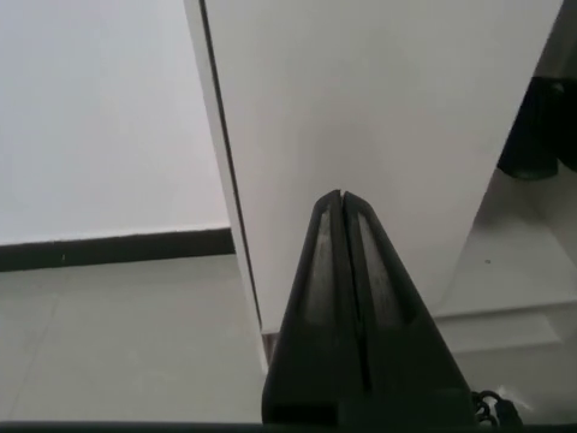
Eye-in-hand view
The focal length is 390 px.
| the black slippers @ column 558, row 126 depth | 18.2 inches |
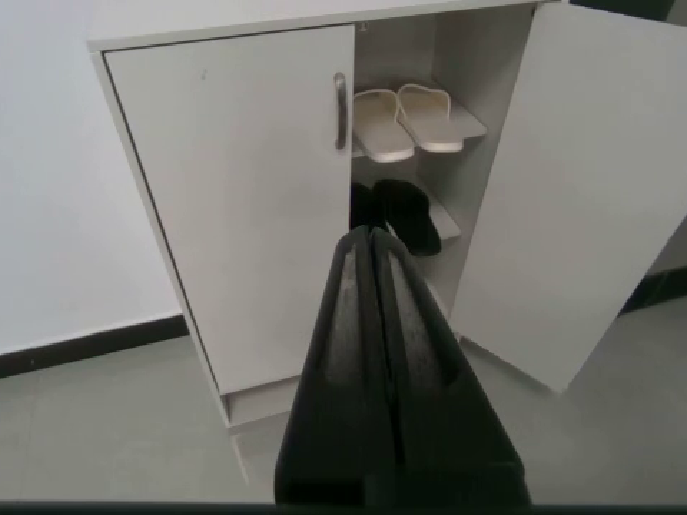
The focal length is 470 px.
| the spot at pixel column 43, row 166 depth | 29.4 inches |
